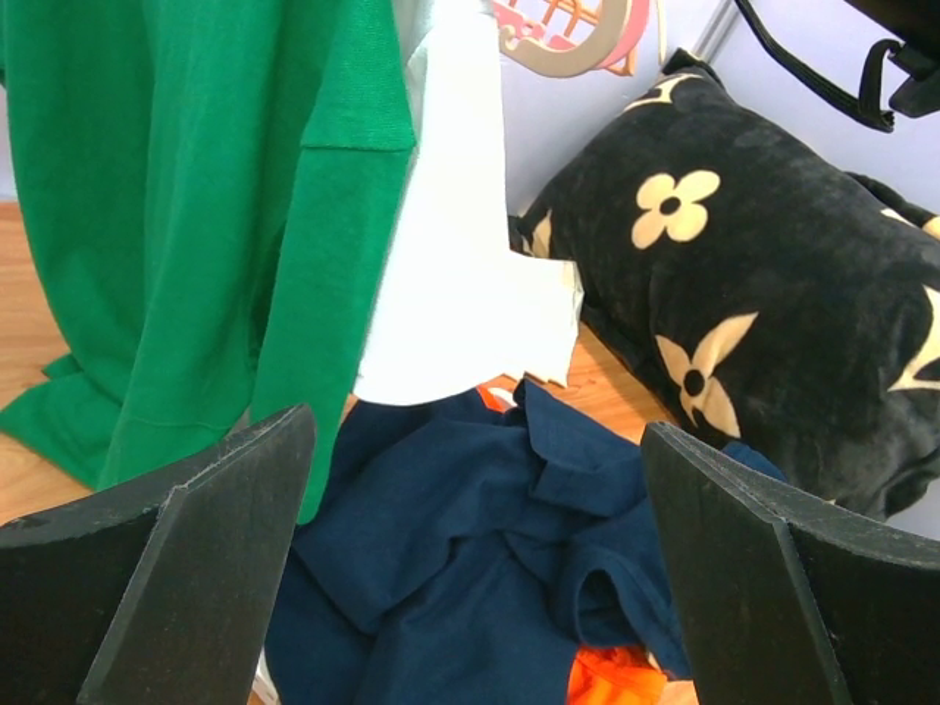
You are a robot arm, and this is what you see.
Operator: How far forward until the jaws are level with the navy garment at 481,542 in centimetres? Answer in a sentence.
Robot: Along the gripper's pointing direction, the navy garment at 481,542 lies ahead of the fingertips by 4.0 centimetres.
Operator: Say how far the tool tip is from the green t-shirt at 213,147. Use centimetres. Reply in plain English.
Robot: Straight-line range from the fingertips to the green t-shirt at 213,147: 14.9 centimetres.
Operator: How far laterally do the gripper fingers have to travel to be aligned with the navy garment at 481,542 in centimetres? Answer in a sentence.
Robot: The left/right gap between the gripper fingers and the navy garment at 481,542 measures 0.1 centimetres right.
